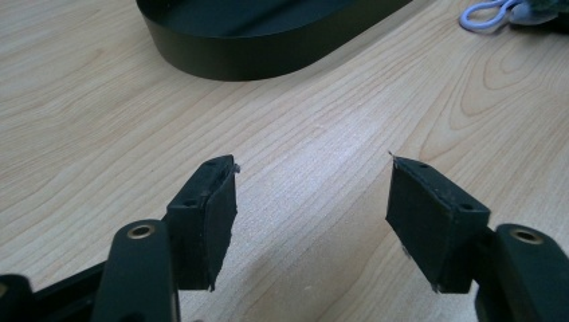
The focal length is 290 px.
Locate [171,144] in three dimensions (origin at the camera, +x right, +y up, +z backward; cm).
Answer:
(-6.4, 1.0, -16.3)

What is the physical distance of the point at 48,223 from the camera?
13.7 centimetres

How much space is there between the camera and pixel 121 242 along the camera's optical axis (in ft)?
0.207

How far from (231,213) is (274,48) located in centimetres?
12.1

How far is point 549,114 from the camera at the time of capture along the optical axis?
0.165 metres

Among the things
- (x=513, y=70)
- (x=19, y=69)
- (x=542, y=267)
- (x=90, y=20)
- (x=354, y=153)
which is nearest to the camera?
(x=542, y=267)

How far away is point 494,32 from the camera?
212mm

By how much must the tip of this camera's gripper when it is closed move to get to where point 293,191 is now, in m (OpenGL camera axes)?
(-0.005, -0.007, -0.029)

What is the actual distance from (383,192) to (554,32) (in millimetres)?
193

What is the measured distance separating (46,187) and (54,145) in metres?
0.029

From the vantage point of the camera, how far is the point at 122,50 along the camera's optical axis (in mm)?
218

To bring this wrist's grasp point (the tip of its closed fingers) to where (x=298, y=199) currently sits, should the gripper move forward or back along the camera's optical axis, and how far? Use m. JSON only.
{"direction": "forward", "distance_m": 0.027}

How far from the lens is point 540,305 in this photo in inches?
1.88

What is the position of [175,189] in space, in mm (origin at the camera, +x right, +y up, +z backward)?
(-55, -14, -146)

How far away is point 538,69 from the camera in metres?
0.187

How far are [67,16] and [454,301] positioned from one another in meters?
0.341

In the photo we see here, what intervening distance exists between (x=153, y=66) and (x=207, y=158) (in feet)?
0.318

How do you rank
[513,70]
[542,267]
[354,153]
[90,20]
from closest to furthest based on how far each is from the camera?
[542,267]
[354,153]
[513,70]
[90,20]

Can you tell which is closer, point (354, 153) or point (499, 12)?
point (354, 153)

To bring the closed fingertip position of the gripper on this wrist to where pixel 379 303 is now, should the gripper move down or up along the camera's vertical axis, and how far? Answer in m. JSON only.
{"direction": "down", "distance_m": 0.048}

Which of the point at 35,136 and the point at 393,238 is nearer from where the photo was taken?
the point at 393,238

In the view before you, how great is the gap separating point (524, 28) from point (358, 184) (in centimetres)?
19.0

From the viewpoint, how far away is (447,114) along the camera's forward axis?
0.549ft

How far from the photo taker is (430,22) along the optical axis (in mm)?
223

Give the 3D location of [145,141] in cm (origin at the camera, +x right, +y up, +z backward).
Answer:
(-7.9, 1.1, -16.5)

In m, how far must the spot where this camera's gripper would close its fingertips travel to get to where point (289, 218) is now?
0.029

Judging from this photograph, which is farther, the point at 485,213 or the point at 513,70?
the point at 513,70
